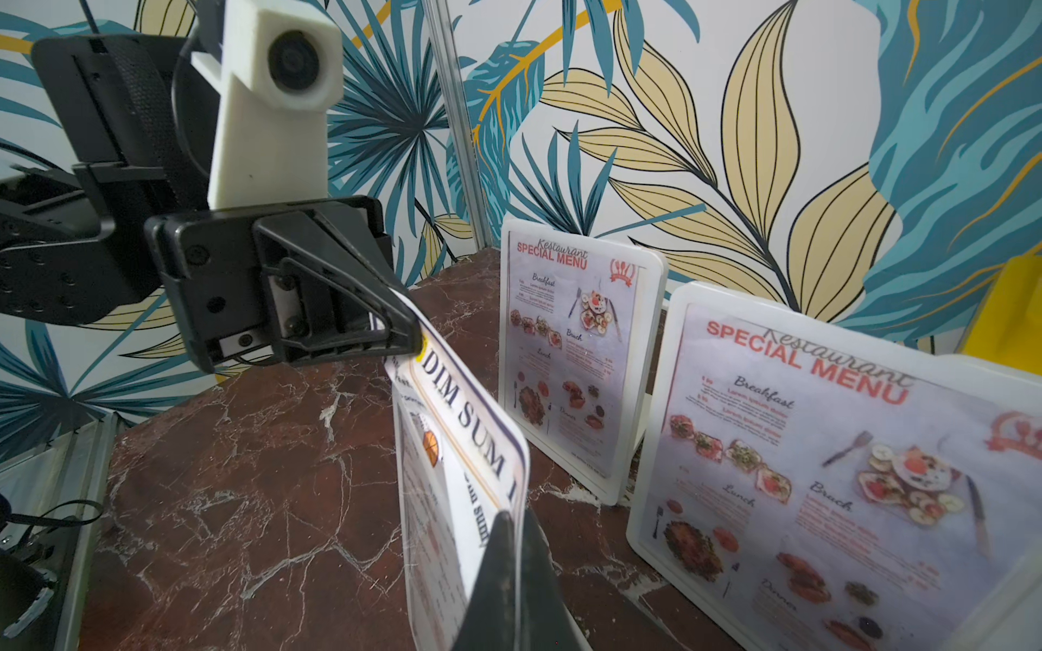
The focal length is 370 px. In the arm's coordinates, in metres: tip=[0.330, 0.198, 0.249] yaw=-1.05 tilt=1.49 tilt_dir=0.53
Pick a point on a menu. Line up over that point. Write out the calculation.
Menu: at (580, 310)
Going straight down, the gripper lands at: (514, 529)
Offset right in the image ~ 0.049 m
Offset up in the image ~ 0.215 m
Image right, in the arm's axes = (cos(yaw), sin(yaw)) = (cos(-1.05), sin(-1.05)) = (0.498, -0.867)
Image up, in the arm's axes = (-sin(yaw), cos(yaw)) = (0.867, 0.498)
Move = offset right * image right + offset up * image up = 0.049 * (0.498, -0.867) + 0.215 * (0.867, 0.498) = (0.211, 0.065) m
New position = tip + move = (0.330, 0.198) + (0.211, 0.065) = (0.541, 0.263) m
Length of the move = sqrt(0.211**2 + 0.065**2) = 0.221 m
Lined up before the move (within 0.02 m)? 0.221 >= 0.02, so no
